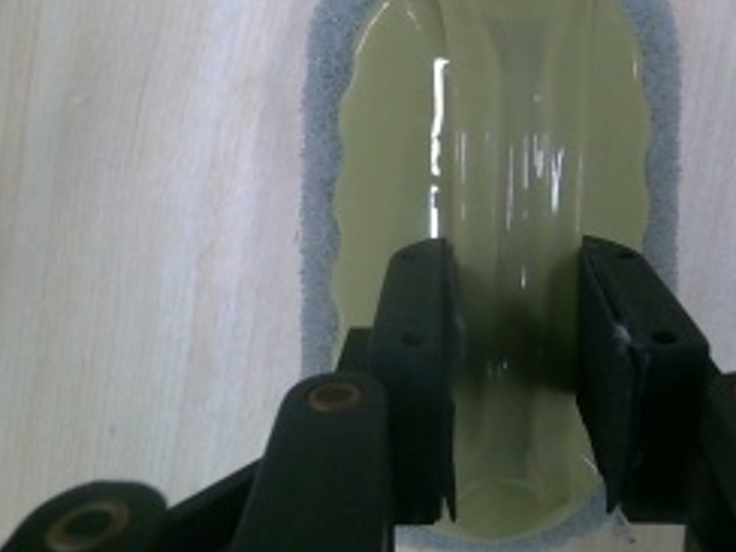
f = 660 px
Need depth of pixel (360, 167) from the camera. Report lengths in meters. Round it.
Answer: 0.12 meters
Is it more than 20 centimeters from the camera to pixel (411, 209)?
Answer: no
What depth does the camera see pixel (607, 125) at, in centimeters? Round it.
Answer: 11 centimeters
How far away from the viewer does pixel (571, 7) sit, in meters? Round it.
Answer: 0.10 meters
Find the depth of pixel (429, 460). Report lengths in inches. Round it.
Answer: 3 inches
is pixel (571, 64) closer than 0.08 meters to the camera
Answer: no
